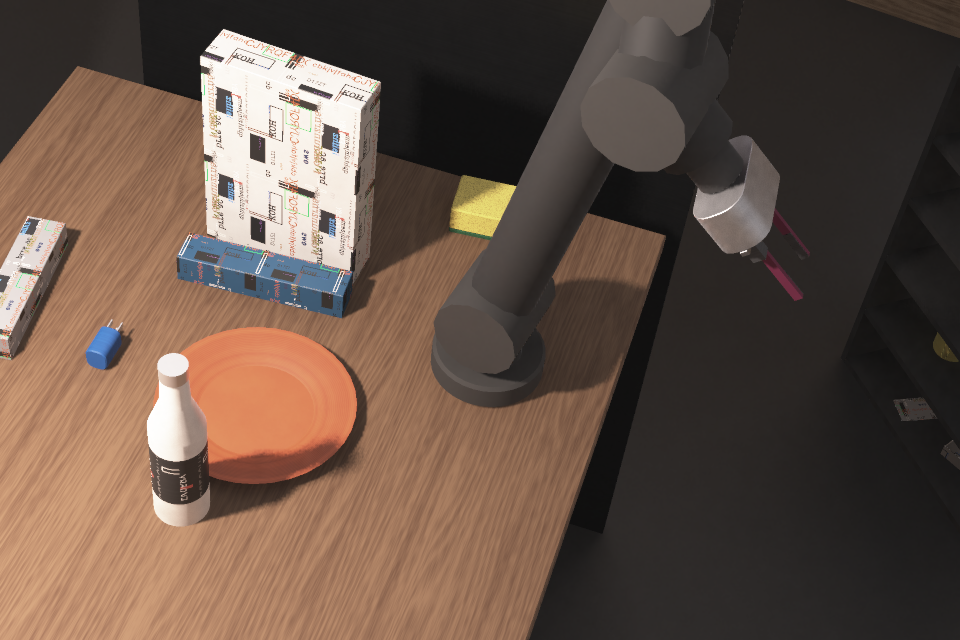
Is the bottle near (x=178, y=447) or is the box near (x=27, y=277) the farther one from the camera?

the box

Does pixel (x=926, y=330) lie beyond 160 centimetres of the camera? Yes or no?

yes

Say whether pixel (x=238, y=237) is located less than 300 centimetres from the camera that shot this. Yes or no?

yes

Camera distance of pixel (x=3, y=148)? Say it as you would aloud.

three hundred forty-seven centimetres

Compute the depth of pixel (x=228, y=195) in camera coordinates. Say it as you would aloud.

one hundred ninety-seven centimetres

What's the camera depth reading for pixel (x=516, y=490)? Say it as you would aloud.

one hundred eighty-two centimetres

